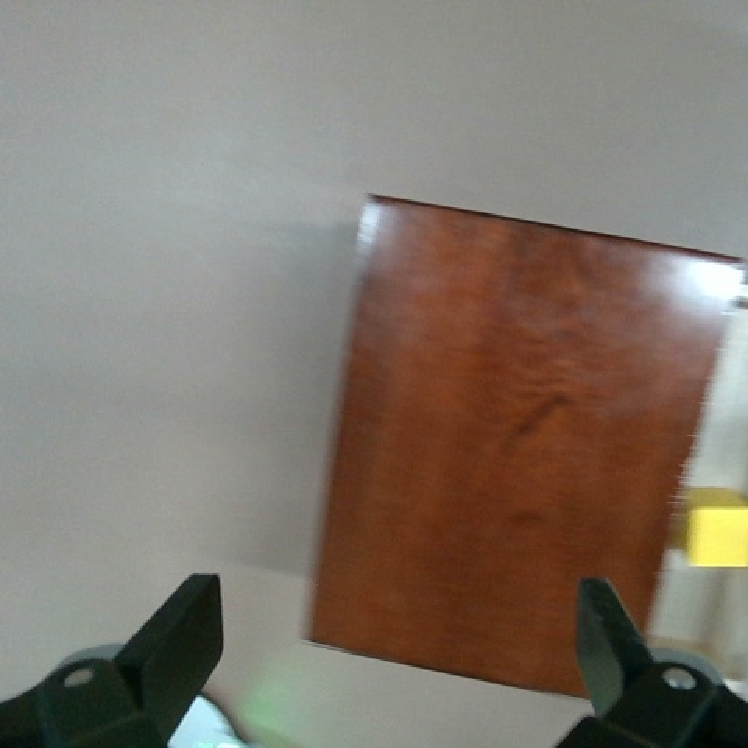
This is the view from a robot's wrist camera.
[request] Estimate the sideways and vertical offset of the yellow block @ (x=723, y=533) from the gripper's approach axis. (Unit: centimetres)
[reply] Right by 24.0cm, then down by 8.8cm.
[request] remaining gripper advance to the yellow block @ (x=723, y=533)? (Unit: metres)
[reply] 0.311m.
